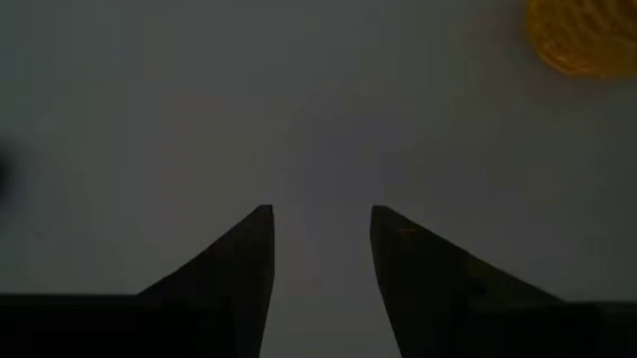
<question>Report the depth value at the yellow vase @ x=593, y=14.
[a] 20.4 cm [b] 12.1 cm [c] 7.1 cm [d] 4.2 cm</question>
<answer>[b]</answer>
<question>Side offset from my fingertips to the yellow vase @ x=593, y=14?
[a] 9.0 cm right [b] 9.0 cm left</question>
<answer>[a]</answer>
<question>In the wrist-mounted camera's picture, how far above or below the tool's aim does the yellow vase @ x=593, y=14 appear?
[a] 5.8 cm up [b] 5.8 cm down</question>
<answer>[a]</answer>
